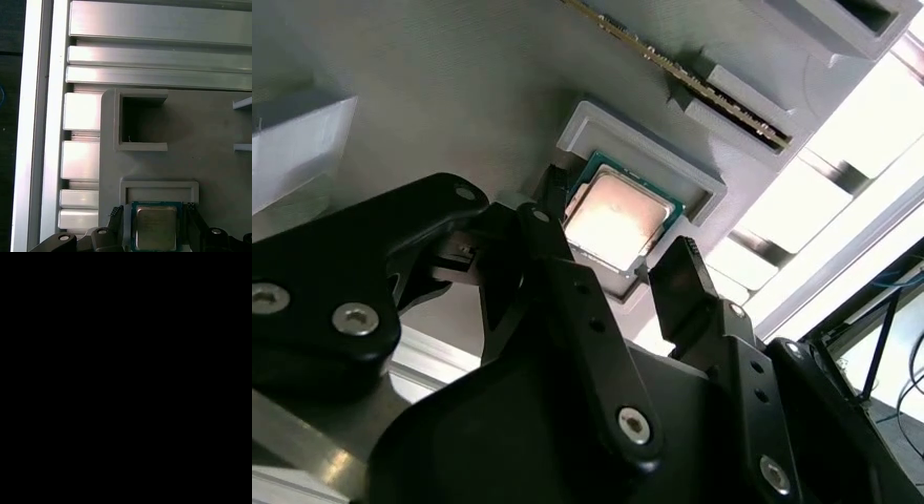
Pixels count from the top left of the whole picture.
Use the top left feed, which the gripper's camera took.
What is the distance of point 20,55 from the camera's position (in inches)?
41.90

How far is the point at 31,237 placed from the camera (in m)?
0.172

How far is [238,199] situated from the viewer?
15.9 cm

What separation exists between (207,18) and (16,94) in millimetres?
1085

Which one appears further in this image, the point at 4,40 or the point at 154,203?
the point at 4,40

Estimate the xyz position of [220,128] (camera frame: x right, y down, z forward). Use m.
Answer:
(0.077, 0.002, 0.163)

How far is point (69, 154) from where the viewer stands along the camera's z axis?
17.4cm

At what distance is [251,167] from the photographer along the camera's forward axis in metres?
0.160

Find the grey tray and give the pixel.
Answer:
(210, 174)

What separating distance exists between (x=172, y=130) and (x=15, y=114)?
1.069m

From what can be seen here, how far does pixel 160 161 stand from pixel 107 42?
110 millimetres

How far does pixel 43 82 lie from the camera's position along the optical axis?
18.0 cm

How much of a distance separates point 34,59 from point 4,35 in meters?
1.130

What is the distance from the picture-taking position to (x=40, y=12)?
18.2cm

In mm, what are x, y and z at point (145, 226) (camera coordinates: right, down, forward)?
(14, 72, 147)

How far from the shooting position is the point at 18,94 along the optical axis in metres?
1.069

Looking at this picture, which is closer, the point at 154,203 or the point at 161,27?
the point at 154,203

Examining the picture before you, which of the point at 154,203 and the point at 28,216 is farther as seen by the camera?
the point at 28,216
